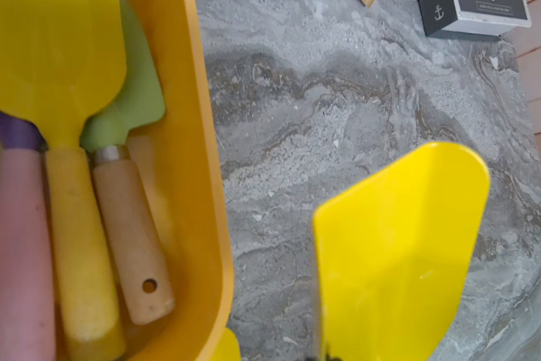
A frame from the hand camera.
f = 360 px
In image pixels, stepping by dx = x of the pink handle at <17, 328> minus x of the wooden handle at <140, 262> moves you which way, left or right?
Left.
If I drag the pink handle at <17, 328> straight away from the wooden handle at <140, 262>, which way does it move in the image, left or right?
Left.
